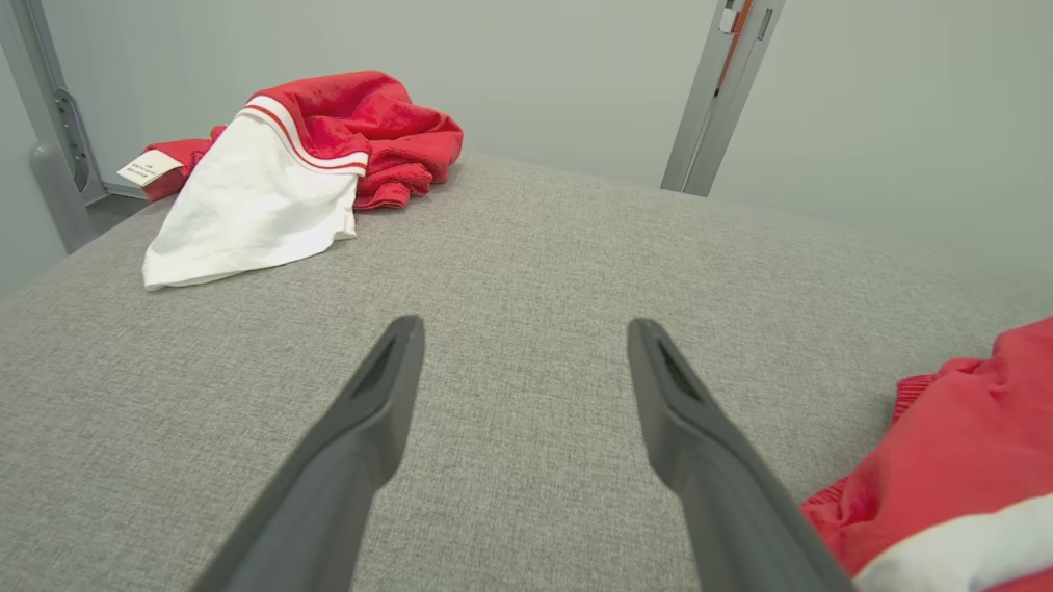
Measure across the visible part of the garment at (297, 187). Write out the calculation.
Real span ≈ 9.8 cm
Edge pixels: (268, 90), (316, 252)
Span in the image = sqrt((316 - 268)^2 + (252 - 90)^2) = 169 px
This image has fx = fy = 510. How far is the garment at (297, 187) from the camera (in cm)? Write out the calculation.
Depth = focal length * real span / span in the image = 510 * 9.8 / 169 = 29.6 cm
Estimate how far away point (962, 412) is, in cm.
19.0
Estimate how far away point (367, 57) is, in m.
0.719
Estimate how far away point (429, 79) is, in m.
0.724
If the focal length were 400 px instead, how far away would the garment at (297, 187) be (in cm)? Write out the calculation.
Depth = focal length * real span / span in the image = 400 * 9.8 / 169 = 23.2 cm
